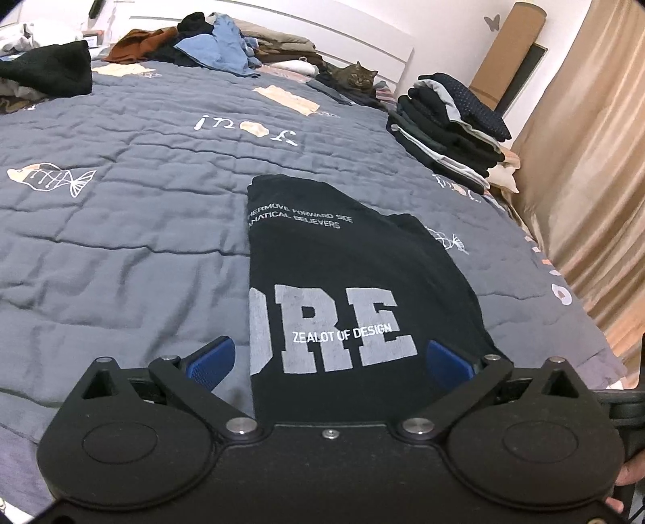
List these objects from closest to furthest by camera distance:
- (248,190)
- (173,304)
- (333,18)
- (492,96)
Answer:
1. (173,304)
2. (248,190)
3. (333,18)
4. (492,96)

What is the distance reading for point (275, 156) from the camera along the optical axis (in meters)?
0.462

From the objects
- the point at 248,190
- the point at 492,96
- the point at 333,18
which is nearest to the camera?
the point at 248,190

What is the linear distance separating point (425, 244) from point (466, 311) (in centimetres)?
10.4

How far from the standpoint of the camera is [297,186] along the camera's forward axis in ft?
1.084

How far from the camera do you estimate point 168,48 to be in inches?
29.16

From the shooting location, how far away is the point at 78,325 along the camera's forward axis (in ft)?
0.498

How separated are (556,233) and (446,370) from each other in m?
1.541

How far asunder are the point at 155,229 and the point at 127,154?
0.544 ft

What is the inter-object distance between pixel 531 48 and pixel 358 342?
221.4 centimetres

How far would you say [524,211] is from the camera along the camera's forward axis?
1.397 metres

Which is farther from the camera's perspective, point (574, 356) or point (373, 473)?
point (574, 356)

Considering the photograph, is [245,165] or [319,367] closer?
[319,367]

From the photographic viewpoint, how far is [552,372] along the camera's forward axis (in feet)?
0.246

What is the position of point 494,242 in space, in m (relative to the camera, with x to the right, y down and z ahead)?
(0.354, -0.051, 0.584)

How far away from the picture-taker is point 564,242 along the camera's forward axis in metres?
1.144

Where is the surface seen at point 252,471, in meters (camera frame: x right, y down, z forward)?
(-0.015, 0.040, 0.047)

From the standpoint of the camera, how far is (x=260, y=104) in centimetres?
67.5

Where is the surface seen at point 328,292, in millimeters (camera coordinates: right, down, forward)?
(-2, 22, 249)

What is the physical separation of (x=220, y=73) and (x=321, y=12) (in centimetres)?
96.8

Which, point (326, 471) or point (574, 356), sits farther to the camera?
point (574, 356)

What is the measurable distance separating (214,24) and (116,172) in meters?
1.090

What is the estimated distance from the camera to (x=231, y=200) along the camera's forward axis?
0.328 metres
